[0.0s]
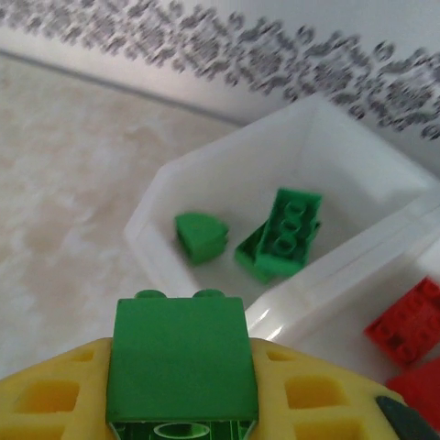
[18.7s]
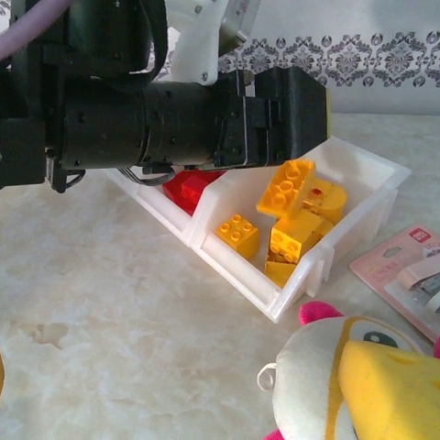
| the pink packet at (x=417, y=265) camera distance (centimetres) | 32.2 |
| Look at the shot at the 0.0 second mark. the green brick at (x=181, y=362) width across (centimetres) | 3.0 |
